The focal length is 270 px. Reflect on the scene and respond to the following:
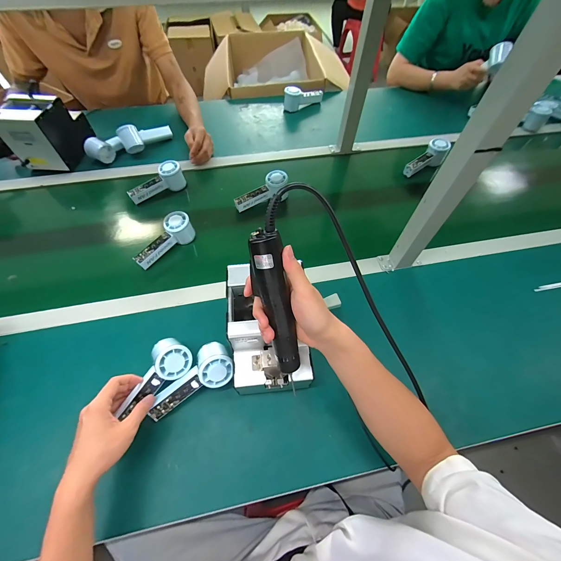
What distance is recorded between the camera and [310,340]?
1.153 ft

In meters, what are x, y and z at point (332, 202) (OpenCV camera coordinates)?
(0.193, -0.291, 1.002)

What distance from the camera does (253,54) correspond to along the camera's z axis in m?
1.30

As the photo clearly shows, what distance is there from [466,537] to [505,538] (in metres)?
0.04

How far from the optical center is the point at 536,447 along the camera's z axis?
1049 mm

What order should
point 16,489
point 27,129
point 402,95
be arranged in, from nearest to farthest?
point 16,489
point 27,129
point 402,95

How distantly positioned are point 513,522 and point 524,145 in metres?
1.26

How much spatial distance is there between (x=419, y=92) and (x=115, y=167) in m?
1.16

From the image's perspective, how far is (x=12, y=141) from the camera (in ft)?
2.27

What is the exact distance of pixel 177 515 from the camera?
1.272ft

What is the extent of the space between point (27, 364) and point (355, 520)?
632 mm

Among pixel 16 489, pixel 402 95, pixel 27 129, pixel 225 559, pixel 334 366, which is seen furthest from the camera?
pixel 402 95

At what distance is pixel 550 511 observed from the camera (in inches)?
39.81

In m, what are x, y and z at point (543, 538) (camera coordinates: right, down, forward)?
(0.231, 0.227, 0.236)

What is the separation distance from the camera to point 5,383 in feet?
1.59

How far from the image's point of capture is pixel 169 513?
0.39m

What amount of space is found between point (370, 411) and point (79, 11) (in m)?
1.27

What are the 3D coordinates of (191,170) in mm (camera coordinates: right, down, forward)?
(-265, -327, 803)

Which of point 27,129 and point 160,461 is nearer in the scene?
point 160,461

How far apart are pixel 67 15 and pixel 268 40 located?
0.84 m

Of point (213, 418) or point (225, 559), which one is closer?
point (213, 418)

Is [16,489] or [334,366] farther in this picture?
[16,489]

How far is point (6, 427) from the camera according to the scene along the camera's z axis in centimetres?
44.7
